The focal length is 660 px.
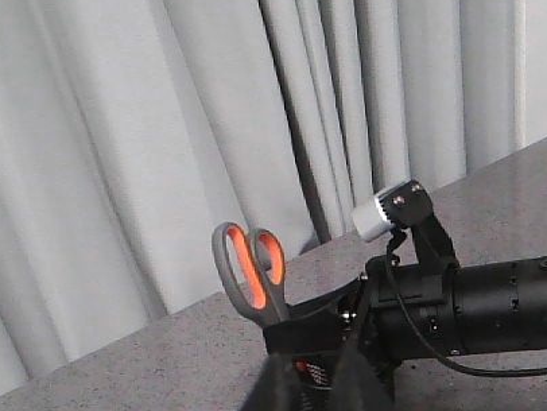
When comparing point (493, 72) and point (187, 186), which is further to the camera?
point (493, 72)

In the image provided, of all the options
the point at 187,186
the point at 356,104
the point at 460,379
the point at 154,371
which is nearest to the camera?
the point at 460,379

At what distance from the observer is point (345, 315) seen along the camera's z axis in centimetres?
41.5

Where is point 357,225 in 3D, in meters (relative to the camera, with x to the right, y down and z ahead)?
(0.053, 0.013, 0.411)

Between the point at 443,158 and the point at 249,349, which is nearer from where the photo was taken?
the point at 249,349

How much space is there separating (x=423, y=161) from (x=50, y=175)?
528 mm

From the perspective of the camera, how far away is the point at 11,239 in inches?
25.68

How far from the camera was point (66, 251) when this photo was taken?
668 mm

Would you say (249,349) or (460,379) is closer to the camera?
(460,379)

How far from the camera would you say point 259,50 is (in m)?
0.760

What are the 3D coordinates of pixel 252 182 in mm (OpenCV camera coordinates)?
(-25, -28, 817)

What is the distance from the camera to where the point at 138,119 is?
0.675m

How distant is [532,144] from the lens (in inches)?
41.10

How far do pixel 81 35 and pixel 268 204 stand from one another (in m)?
0.307

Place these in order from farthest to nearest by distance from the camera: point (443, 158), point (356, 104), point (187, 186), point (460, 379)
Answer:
point (443, 158) → point (356, 104) → point (187, 186) → point (460, 379)

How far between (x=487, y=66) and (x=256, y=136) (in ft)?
1.285

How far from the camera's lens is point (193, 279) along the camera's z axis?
758 millimetres

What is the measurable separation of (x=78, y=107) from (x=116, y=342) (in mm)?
248

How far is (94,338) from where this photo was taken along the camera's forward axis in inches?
27.97

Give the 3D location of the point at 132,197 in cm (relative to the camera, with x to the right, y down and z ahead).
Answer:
(-14.6, -0.8, 70.1)

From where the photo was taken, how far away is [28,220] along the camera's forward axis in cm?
63.8

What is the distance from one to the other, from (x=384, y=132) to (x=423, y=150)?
0.091m

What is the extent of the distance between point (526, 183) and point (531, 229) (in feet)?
0.457
